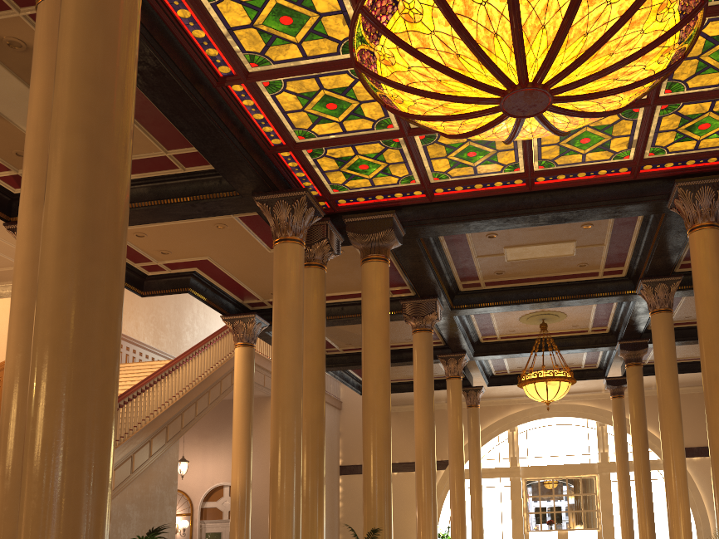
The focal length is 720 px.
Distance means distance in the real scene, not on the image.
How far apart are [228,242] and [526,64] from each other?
19.5ft

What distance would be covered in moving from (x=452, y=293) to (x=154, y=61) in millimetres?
7368

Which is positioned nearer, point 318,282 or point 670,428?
point 318,282

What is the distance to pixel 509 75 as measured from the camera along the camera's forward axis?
6.08 m

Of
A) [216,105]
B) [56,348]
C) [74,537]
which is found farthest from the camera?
[216,105]

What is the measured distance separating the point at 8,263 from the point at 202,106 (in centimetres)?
638

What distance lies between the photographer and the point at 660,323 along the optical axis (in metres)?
11.2

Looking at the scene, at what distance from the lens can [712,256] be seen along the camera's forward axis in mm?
8003

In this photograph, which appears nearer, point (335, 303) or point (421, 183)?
point (421, 183)

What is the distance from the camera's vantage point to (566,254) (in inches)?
443

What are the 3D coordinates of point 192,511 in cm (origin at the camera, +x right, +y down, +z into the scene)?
(-440, 642, 1902)

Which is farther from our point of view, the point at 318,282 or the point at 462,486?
the point at 462,486

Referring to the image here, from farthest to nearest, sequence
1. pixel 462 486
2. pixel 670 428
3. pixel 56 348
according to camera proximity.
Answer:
pixel 462 486
pixel 670 428
pixel 56 348

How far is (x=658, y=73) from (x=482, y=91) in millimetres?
1604

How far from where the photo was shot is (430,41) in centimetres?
597

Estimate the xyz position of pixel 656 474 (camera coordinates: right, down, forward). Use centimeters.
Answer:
(964, 650, 2180)

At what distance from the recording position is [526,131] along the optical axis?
697 cm

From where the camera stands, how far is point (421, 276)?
11.3 meters

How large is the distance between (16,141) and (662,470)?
67.3 ft

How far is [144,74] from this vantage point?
261 inches

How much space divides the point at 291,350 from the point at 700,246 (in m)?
4.79

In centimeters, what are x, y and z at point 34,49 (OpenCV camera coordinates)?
(-197, -130, 489)

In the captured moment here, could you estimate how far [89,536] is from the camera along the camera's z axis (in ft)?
9.60
